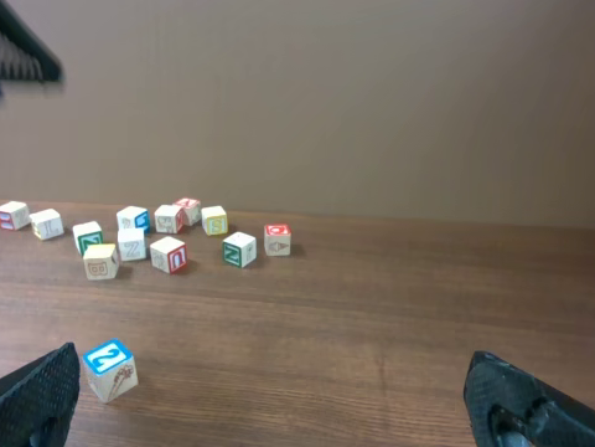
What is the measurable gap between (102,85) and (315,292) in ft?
1.389

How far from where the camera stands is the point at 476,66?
539 millimetres

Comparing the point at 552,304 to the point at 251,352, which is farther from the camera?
the point at 552,304

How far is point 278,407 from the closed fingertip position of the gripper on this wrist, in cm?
23.7

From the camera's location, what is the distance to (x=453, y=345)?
382 mm

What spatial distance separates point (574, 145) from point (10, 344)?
722 mm

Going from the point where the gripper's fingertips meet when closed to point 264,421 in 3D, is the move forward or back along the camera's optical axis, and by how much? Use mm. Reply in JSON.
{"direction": "forward", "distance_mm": 201}

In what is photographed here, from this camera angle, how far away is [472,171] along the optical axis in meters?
0.603

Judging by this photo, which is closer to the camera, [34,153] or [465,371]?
[465,371]

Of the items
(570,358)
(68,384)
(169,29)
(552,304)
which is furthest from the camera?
(169,29)

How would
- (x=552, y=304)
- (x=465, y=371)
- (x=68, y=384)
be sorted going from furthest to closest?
1. (x=552, y=304)
2. (x=465, y=371)
3. (x=68, y=384)

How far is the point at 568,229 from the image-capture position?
63.1cm

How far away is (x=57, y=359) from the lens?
83mm

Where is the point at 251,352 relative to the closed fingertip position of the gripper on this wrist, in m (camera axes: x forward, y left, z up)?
(0.265, 0.036, -0.081)

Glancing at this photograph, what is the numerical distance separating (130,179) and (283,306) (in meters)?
0.356

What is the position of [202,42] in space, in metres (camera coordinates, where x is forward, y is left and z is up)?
(0.533, 0.128, 0.243)

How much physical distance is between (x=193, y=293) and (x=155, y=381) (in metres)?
0.124

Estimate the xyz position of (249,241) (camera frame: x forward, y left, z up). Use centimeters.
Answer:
(48.4, 5.8, -2.2)

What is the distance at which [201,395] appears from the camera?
0.312 meters

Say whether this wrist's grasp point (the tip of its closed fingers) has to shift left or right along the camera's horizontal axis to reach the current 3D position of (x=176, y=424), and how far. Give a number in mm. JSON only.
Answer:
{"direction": "left", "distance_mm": 82}

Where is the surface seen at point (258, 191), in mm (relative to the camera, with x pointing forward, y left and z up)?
(626, 62, 49)

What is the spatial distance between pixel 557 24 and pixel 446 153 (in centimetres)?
19.7

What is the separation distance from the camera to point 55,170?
0.619m

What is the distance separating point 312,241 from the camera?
553 millimetres

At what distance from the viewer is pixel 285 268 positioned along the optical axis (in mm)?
487

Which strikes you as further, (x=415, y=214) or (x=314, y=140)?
(x=415, y=214)

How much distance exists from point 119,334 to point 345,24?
0.453 meters
